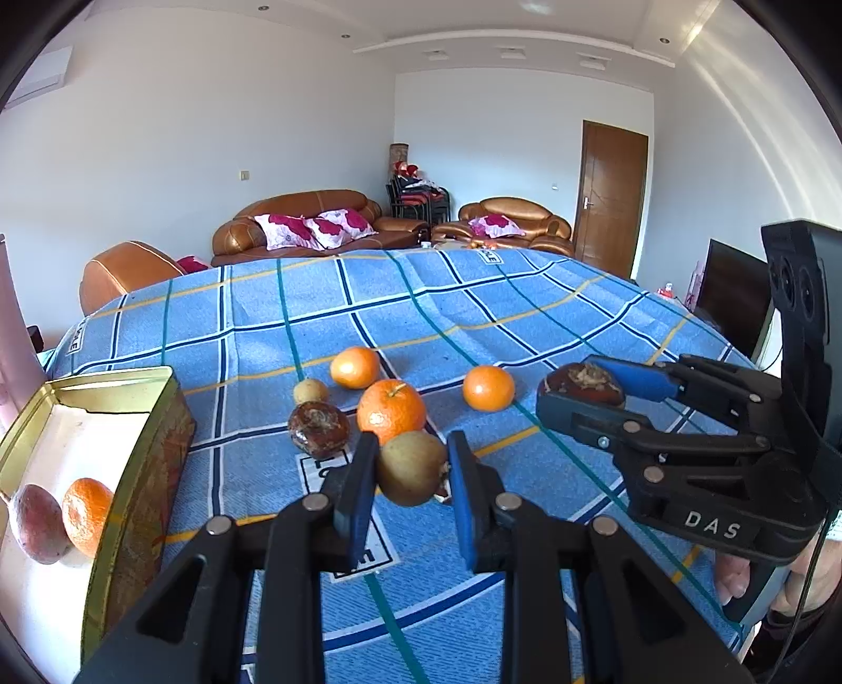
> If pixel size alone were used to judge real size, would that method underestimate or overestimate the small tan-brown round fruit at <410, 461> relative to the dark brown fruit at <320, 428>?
overestimate
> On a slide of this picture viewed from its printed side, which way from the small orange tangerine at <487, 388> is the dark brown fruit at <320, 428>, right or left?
left
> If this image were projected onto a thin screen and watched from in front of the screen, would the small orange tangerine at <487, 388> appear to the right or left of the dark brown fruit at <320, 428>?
right
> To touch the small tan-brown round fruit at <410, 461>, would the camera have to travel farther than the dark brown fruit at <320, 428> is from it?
no
